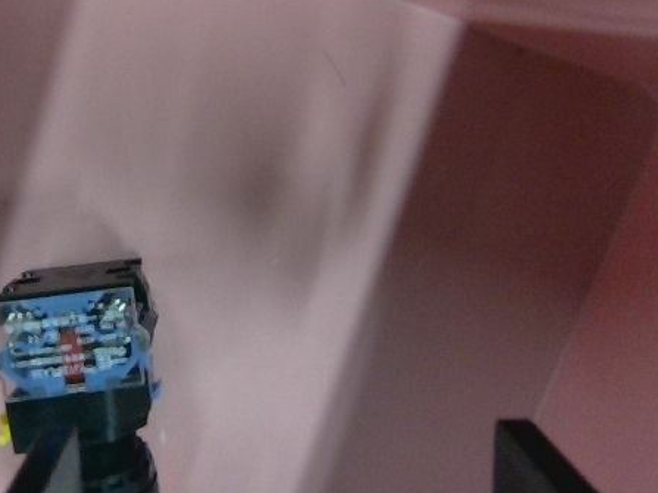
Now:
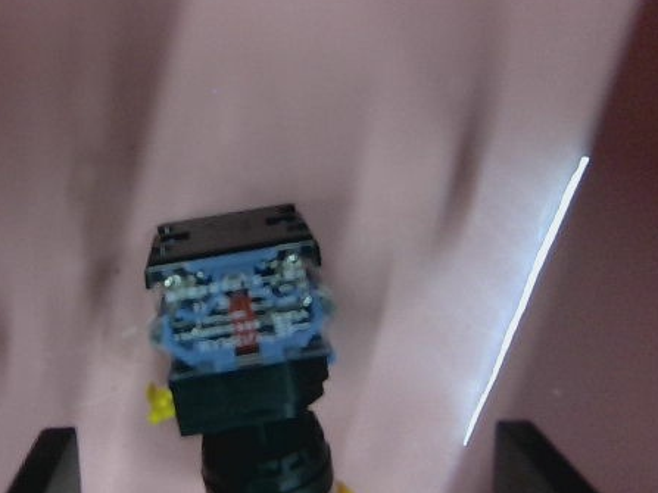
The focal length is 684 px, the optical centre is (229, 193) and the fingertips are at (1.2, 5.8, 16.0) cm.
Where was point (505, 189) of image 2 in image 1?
[324, 256]
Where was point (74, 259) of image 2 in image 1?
out of view
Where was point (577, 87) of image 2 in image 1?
[381, 170]
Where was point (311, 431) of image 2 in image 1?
[137, 457]
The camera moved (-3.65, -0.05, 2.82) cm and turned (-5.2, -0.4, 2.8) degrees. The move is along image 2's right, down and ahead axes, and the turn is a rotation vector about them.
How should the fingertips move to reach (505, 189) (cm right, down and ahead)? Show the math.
Same point in image 1: (324, 256)
Lens distortion: small
Corrected for the turn = (324, 256) rotated by (5.2, 0.4, -2.8) degrees = (330, 189)
Parallax in x = 330 − 505 = -175 px
Pixels from centre = 330 − 229 = 101 px
Depth = (focal length × move right − pixels from centre × move ahead) ÷ parallax = (684 × (-3.65) − 101 × 2.82) ÷ (-175) = (-2496.6 − 284.82) ÷ (-175) = -2781.42 ÷ (-175) = 15.9 cm
Right of the camera = (x − centre x) × depth ÷ focal length = (505 − 229) × 15.9 ÷ 684 = 6.4 cm
Down from the camera = (y − centre y) × depth ÷ focal length = (189 − 193) × 15.9 ÷ 684 = -0.1 cm
Offset = (right, down, depth) − fingertips = (6.4, -0.1, 15.9) − (1.2, 5.8, 16.0) = (5.2, -5.9, -0.1) cm
Between the fingers? no
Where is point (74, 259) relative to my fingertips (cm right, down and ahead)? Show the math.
Same point in image 1: out of view, so can't triangulate
Estimated depth ≈ 15.8 cm
Right of the camera = (x − centre x) × depth ÷ focal length = (74 − 229) × 15.8 ÷ 684 = -3.6 cm
Down from the camera = (y − centre y) × depth ÷ focal length = (259 − 193) × 15.8 ÷ 684 = 1.5 cm
Offset = (right, down, depth) − fingertips = (-3.6, 1.5, 15.8) − (1.2, 5.8, 16.0) = (-4.8, -4.3, -0.2) cm
Between the fingers? no
